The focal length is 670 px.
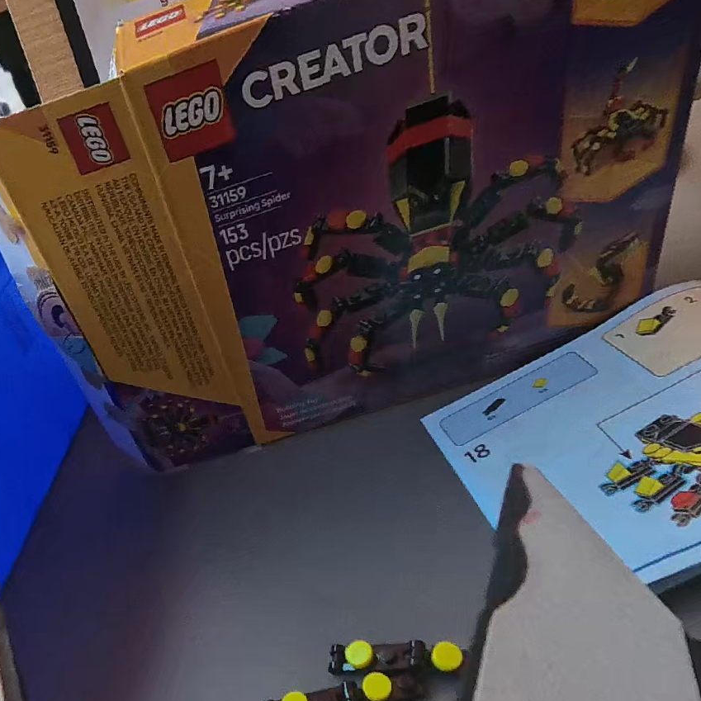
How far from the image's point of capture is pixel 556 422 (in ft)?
0.801

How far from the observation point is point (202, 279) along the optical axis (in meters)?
0.224

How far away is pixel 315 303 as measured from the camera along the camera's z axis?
9.45 inches

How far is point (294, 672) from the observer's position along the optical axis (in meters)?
0.188

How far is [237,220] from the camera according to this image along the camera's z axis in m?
0.216

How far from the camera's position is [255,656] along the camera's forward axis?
19.4cm

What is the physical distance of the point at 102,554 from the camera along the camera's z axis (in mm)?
237
